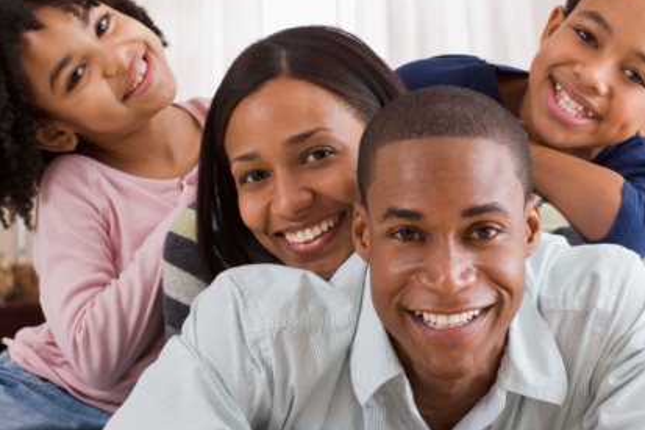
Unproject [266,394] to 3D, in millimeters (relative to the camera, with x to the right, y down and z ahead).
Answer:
(-62, 197, 1476)

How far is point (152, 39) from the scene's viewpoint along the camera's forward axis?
2172 millimetres

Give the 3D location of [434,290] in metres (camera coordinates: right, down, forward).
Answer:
(0.11, 0.07, 1.33)

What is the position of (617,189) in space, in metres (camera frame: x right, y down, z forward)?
(0.39, -0.03, 1.76)

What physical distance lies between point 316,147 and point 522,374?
0.40 m

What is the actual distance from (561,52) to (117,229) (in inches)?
28.1

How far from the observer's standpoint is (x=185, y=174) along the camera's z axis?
218 cm

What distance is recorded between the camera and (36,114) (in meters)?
2.14

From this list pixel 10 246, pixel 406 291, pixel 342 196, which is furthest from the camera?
pixel 10 246

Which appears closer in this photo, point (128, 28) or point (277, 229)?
point (277, 229)

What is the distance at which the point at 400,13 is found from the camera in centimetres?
416

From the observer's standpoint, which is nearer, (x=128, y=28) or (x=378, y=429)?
(x=378, y=429)

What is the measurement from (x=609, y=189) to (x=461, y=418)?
0.41 metres

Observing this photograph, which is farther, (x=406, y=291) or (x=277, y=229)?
(x=277, y=229)

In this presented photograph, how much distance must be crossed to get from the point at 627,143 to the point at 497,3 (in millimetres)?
2162

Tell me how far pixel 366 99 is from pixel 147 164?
1.88 feet

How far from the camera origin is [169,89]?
212 cm

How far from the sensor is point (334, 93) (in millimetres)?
1681

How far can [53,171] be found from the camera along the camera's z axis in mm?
2155

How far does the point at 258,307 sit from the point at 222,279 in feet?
0.25

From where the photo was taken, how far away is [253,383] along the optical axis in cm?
147

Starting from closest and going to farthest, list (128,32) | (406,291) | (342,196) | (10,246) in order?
1. (406,291)
2. (342,196)
3. (128,32)
4. (10,246)

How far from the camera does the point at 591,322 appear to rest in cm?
146
